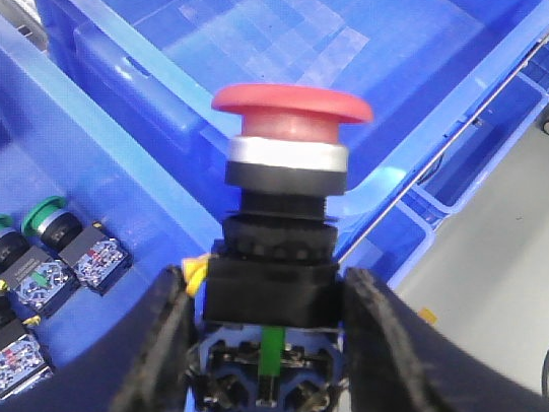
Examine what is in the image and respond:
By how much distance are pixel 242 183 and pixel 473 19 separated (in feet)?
1.84

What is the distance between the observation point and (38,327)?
0.36 meters

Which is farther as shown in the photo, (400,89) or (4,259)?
(400,89)

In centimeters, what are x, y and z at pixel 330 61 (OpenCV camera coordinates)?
(5.9, -15.3, 52.4)

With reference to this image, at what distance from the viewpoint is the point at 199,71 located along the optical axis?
0.49 metres

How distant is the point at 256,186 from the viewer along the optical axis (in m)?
0.12

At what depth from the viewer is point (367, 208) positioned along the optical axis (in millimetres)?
264

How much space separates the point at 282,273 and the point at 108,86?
0.848 feet

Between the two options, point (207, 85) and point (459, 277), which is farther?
point (459, 277)

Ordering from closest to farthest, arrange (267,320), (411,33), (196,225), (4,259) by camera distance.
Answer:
(267,320)
(196,225)
(4,259)
(411,33)

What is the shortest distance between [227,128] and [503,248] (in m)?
1.14

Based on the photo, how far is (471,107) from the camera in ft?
1.03

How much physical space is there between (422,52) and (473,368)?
523 millimetres

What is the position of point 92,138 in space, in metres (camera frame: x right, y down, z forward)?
(-0.095, -0.035, 0.257)

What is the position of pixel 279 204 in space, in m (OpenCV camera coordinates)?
(0.001, 0.000, 0.119)

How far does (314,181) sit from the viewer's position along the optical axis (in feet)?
0.38

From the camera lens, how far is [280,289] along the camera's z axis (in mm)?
114

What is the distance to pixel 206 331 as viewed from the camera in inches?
4.68

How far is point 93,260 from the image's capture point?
1.174ft

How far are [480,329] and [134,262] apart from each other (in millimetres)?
972

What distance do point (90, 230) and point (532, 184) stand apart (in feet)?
4.18

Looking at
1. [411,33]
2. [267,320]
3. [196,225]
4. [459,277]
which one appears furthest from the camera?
[459,277]

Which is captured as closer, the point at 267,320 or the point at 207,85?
the point at 267,320
